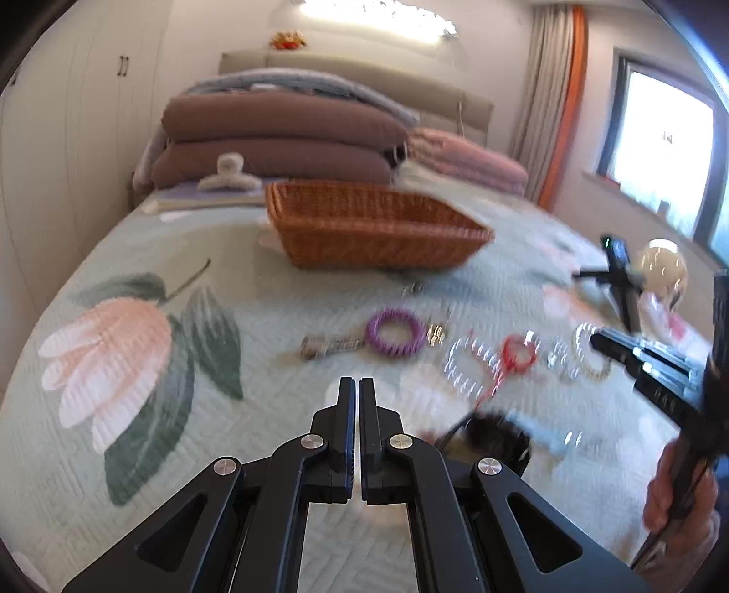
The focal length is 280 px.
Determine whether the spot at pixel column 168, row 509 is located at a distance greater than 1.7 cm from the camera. Yes
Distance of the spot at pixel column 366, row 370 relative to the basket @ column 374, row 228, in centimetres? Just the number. 13
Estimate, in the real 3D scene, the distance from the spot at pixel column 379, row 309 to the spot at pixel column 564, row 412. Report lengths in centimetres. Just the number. 21
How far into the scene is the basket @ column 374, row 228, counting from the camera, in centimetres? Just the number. 26
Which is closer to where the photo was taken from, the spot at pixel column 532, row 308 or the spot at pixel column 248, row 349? spot at pixel column 248, row 349
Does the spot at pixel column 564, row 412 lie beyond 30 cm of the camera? No
